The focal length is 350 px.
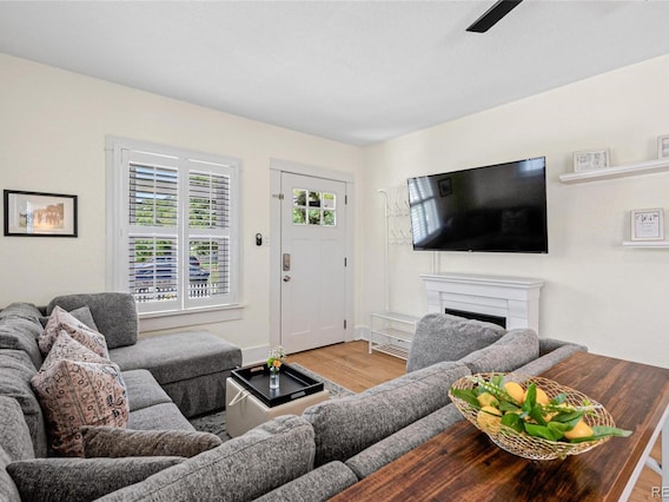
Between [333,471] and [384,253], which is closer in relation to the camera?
[333,471]

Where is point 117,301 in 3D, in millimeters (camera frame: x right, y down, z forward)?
(-1709, 396, 2863)

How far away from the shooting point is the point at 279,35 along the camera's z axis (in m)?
2.26

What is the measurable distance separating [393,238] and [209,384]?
2.62 meters

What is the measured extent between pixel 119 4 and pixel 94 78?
122 centimetres

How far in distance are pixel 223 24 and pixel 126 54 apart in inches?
34.9

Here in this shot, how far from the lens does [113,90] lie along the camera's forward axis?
10.0 ft

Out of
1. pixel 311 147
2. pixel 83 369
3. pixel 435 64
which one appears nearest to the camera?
pixel 83 369

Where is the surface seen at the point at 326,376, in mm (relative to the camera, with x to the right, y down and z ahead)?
(-67, 1238, 3472)

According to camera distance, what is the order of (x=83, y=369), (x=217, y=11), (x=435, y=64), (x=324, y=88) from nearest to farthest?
(x=83, y=369) < (x=217, y=11) < (x=435, y=64) < (x=324, y=88)

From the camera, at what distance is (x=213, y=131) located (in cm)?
357

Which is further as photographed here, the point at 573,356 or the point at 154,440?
the point at 573,356

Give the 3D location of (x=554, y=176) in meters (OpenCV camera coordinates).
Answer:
(1.89, -0.64, 2.93)

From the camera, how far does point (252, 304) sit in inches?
151

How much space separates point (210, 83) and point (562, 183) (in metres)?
3.06

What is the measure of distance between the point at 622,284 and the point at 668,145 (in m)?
1.01

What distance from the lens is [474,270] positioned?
11.6ft

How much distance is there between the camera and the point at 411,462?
2.71 ft

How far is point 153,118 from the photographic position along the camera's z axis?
324 cm

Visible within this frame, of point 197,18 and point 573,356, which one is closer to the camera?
point 573,356

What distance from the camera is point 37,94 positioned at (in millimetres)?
2754

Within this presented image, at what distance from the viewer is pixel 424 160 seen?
4.00 meters

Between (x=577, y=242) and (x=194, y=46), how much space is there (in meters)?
3.23
